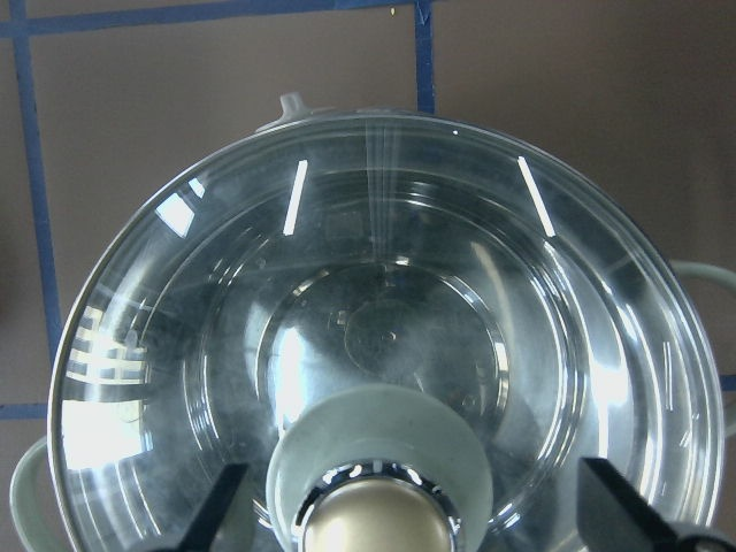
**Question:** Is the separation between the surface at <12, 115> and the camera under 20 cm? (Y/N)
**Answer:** N

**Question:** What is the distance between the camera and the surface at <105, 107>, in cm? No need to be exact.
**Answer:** 32 cm

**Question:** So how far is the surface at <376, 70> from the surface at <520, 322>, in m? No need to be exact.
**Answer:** 0.17 m

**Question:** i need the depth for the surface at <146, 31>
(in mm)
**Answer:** 313 mm

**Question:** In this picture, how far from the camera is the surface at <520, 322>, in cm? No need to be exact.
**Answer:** 25 cm

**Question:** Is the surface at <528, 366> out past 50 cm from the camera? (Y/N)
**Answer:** N

